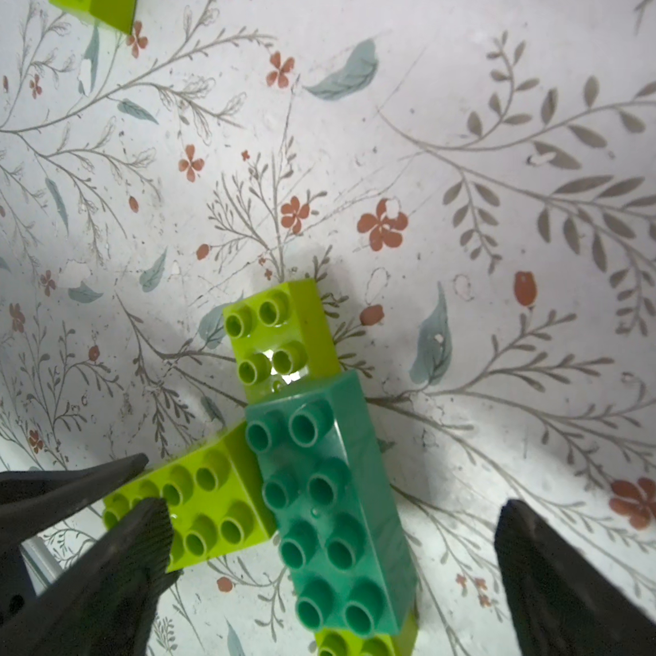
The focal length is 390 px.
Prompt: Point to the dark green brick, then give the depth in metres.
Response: (x=329, y=504), 0.107m

